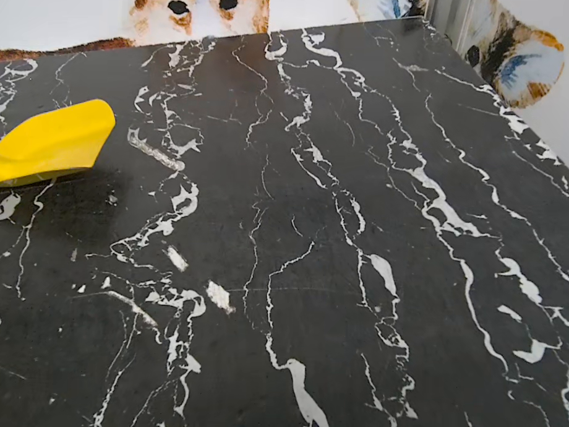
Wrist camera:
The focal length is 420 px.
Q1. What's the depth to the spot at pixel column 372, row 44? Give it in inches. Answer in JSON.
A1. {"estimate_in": 15.4}

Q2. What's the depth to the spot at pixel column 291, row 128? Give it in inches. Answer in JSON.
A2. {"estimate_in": 12.0}

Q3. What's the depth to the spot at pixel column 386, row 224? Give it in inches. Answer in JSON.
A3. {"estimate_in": 9.4}

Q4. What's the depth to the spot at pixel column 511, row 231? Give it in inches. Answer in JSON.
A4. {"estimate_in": 9.1}

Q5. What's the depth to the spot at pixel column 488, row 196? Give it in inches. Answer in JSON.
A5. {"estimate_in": 9.9}

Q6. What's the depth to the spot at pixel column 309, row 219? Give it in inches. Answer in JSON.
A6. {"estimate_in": 9.6}

